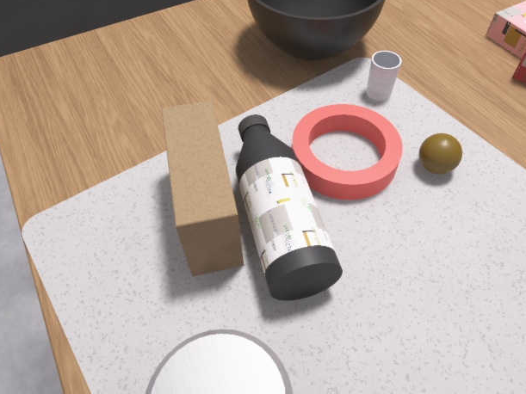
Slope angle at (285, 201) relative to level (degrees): 1
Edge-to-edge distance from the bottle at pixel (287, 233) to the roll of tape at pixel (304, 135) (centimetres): 0.5
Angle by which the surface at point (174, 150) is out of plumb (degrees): 90
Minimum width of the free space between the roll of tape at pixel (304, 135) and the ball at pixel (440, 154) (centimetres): 1.7
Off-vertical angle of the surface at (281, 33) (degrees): 14
